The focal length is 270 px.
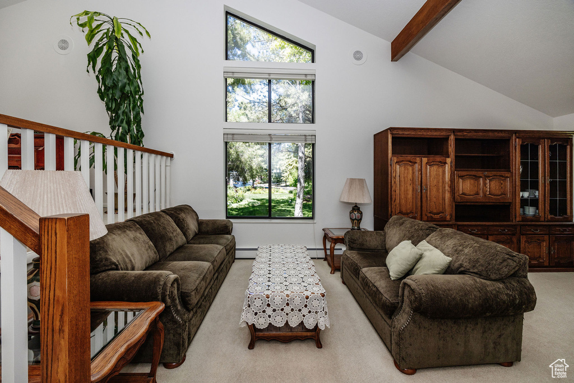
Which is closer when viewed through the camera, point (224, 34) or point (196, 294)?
point (196, 294)

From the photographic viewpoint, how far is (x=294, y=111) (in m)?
4.60

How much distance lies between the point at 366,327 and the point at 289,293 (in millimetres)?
855

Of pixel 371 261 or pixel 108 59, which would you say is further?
pixel 108 59

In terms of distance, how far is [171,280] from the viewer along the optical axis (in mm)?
1816

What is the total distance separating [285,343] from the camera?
2.15 metres

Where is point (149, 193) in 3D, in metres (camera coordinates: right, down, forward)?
(-1.87, 0.02, 3.71)

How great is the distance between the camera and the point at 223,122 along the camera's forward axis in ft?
14.3

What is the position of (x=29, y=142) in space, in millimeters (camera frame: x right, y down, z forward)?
(-1672, -317, 1777)

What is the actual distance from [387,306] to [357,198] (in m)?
2.17

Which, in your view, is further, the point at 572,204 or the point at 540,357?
the point at 572,204

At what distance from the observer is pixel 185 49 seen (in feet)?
14.1

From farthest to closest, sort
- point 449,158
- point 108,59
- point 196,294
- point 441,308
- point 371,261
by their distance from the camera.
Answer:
1. point 449,158
2. point 108,59
3. point 371,261
4. point 196,294
5. point 441,308

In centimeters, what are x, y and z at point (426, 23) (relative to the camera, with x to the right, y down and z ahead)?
(170, -204, 332)

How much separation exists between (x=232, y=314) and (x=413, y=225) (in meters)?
2.03

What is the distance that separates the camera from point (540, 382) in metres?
1.73

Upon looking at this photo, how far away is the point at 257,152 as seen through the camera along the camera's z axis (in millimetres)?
4590

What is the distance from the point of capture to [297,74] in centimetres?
446

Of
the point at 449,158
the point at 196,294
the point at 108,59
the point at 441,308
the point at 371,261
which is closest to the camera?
the point at 441,308

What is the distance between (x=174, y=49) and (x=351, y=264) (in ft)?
13.5

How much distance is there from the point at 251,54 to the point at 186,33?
1.03 m

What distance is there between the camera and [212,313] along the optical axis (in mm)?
2617

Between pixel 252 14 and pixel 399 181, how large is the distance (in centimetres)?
348
